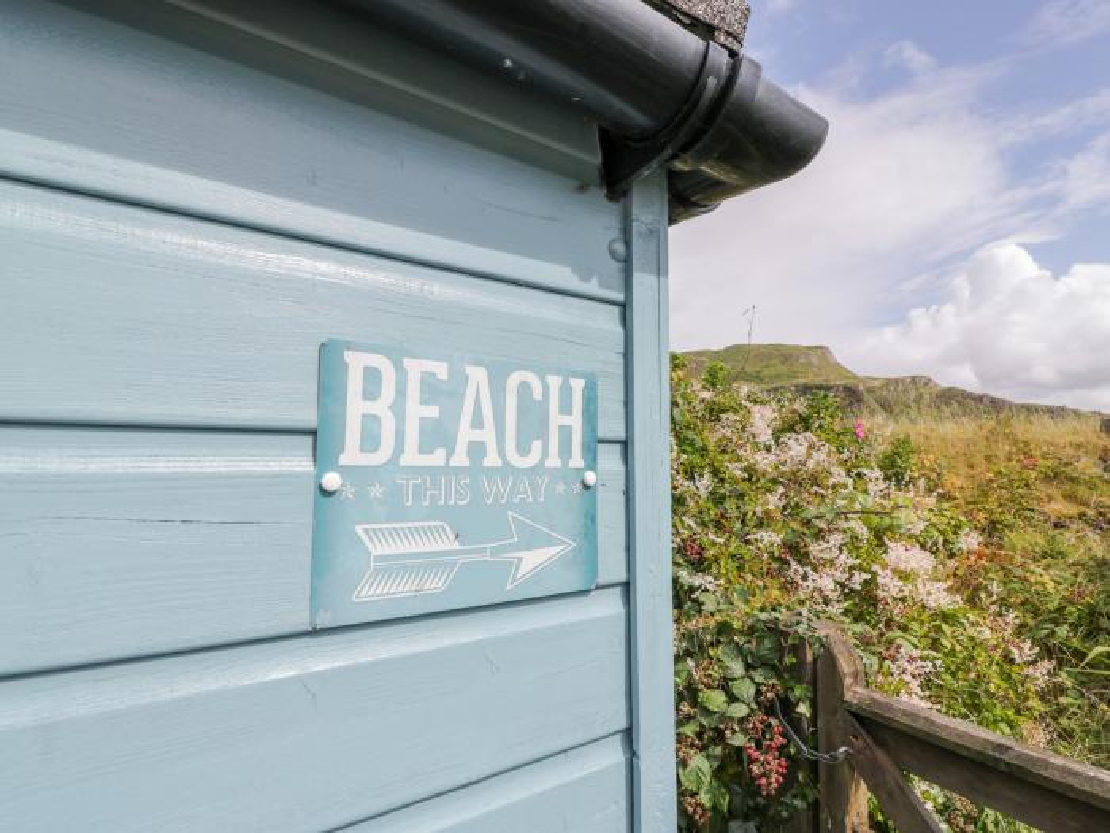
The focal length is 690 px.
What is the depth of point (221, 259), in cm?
55.5
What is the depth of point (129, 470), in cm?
51.6
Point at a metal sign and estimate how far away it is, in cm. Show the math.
Location: (449, 481)
Endpoints: (316, 510), (595, 452)
Apparent size = √((595 − 316)² + (510 − 452)²) = 285 px
Actual size ≈ 26.0 cm
Distance from the camera = focal length × actual size / apparent size = 690 × 26.0 / 285 = 62.9 cm
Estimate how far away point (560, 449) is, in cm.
70.3
